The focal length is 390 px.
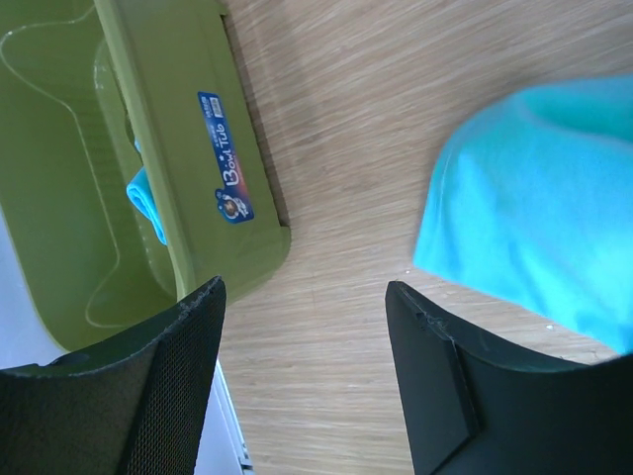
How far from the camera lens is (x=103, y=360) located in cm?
7.4

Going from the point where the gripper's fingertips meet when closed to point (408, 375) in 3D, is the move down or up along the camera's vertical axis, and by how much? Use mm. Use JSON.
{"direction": "down", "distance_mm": 23}

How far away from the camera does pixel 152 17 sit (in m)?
0.31

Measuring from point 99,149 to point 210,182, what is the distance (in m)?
0.28

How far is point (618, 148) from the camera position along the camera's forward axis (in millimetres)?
257

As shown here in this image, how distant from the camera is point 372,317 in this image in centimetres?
40.6

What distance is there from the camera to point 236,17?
0.41 meters

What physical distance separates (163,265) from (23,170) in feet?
0.63

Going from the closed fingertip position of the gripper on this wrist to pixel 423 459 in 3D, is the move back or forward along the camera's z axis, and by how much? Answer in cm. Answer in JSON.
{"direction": "back", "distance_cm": 4.5}

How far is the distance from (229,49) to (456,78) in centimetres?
22.6

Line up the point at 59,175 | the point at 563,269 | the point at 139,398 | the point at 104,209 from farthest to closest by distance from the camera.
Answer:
the point at 104,209 → the point at 59,175 → the point at 563,269 → the point at 139,398

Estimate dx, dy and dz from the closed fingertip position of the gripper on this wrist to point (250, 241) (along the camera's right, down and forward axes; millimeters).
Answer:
(-58, -16, 207)

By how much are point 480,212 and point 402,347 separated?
237 millimetres

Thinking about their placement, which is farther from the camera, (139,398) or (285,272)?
(285,272)

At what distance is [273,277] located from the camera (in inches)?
18.06

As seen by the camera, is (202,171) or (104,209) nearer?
(202,171)

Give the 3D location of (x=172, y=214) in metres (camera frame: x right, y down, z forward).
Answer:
(-0.104, -0.018, 0.279)

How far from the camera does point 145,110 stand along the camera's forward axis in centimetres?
27.8

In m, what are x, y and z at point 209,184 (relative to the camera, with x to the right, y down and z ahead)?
(-0.091, -0.046, 0.325)

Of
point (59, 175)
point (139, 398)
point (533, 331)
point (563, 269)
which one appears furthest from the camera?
point (59, 175)

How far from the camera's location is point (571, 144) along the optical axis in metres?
0.27

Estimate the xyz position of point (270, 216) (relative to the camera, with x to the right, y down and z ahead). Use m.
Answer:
(-0.047, -0.024, 0.394)

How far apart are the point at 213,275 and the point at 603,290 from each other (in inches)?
11.74

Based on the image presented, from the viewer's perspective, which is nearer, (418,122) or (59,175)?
(418,122)

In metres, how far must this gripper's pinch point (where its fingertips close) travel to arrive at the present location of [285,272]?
0.30

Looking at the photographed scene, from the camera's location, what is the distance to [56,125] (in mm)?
477

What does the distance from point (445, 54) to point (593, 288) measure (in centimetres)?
21.9
